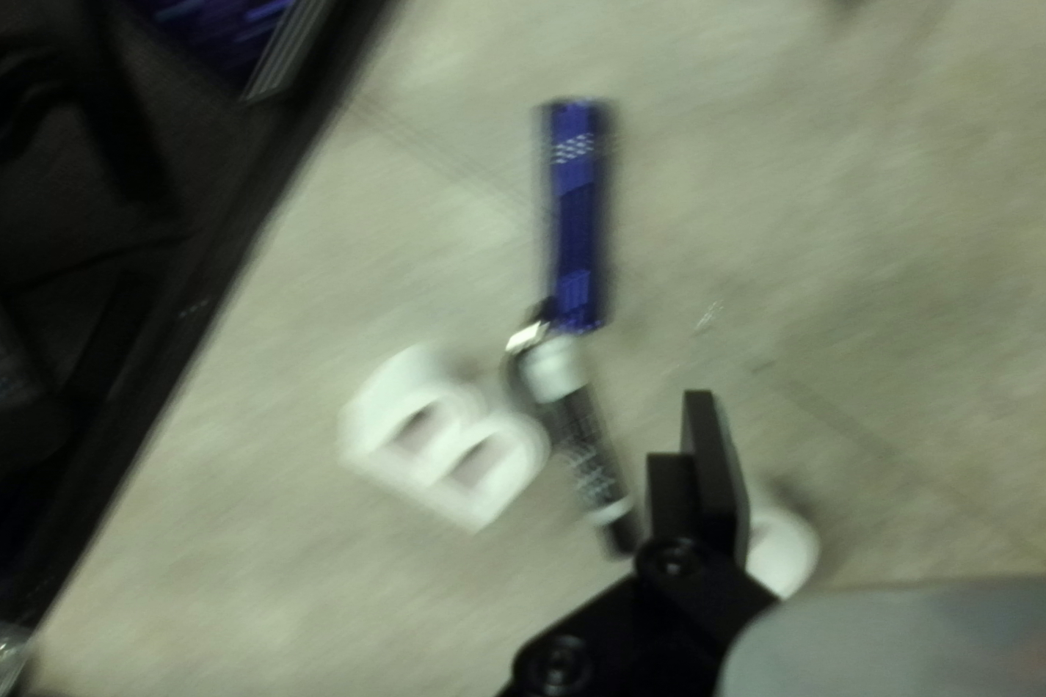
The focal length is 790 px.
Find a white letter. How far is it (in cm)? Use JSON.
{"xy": [448, 445], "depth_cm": 30.5}
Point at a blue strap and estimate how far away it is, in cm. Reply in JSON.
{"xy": [577, 227], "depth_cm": 29.6}
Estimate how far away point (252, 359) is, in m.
0.308
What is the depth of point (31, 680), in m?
0.346
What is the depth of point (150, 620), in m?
0.349
